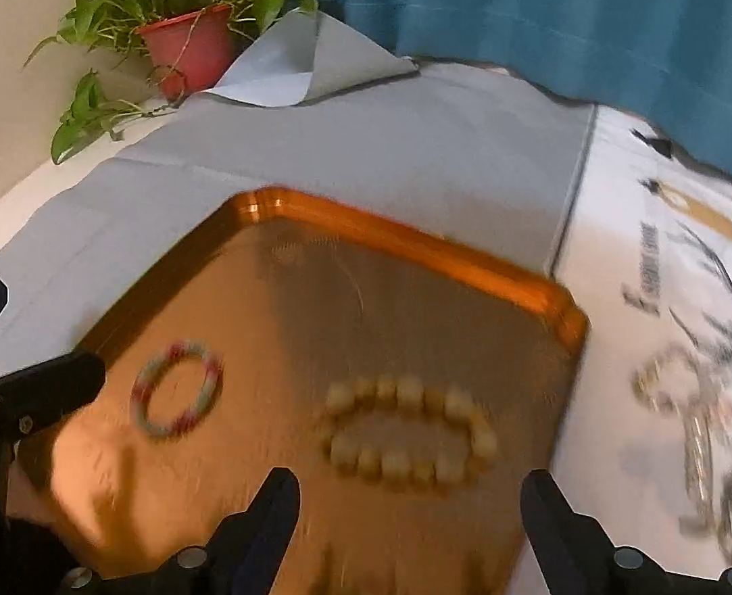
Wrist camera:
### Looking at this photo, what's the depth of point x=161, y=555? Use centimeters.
I'd say 14.1 centimeters.

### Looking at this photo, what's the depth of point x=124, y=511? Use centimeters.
I'd say 15.5 centimeters.

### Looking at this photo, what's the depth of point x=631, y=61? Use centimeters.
I'd say 42.2 centimeters.

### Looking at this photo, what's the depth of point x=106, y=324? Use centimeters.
I'd say 22.1 centimeters.

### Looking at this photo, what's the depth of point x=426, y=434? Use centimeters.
I'd say 17.9 centimeters.

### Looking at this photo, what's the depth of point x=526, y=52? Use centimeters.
I'd say 49.7 centimeters.

